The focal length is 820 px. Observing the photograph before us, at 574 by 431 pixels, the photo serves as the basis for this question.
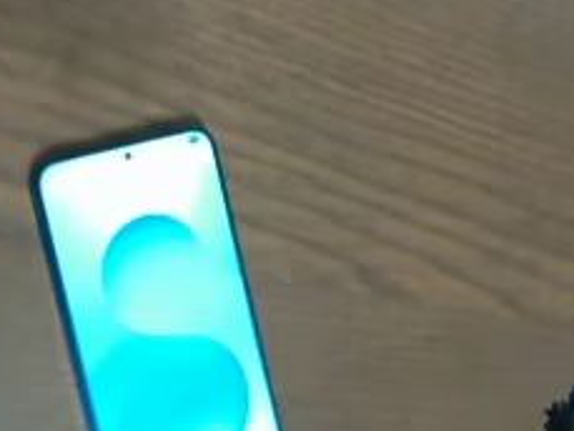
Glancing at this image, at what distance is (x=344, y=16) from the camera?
369 millimetres

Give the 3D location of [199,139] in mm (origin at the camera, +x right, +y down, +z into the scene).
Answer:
(-35, -30, 313)

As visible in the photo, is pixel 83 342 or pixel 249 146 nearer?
pixel 83 342

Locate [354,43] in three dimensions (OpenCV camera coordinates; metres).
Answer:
(0.030, -0.078, 0.372)

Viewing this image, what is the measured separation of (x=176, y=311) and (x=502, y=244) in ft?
0.621

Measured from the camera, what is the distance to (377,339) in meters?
0.374

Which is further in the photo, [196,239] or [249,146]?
[249,146]

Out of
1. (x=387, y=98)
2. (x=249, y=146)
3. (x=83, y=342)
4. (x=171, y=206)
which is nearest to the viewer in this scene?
(x=83, y=342)

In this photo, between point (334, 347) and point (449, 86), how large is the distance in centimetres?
14.0

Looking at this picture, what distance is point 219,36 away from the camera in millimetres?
330

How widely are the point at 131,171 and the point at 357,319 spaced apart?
0.127 meters

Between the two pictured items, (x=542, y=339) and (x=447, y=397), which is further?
(x=542, y=339)

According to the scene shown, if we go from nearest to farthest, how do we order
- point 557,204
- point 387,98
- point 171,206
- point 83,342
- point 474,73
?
point 83,342, point 171,206, point 387,98, point 474,73, point 557,204

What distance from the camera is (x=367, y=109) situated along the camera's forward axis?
0.375 meters

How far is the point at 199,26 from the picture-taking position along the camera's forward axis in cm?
32.5

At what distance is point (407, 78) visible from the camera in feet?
1.281

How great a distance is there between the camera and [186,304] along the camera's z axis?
309 mm

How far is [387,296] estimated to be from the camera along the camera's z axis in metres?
0.378

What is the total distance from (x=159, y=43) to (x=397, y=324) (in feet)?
0.546

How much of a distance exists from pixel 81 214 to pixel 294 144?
0.343 feet

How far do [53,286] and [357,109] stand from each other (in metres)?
0.160

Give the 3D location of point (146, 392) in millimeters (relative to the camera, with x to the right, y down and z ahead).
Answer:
(-52, 64, 299)

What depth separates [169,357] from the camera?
0.998 feet
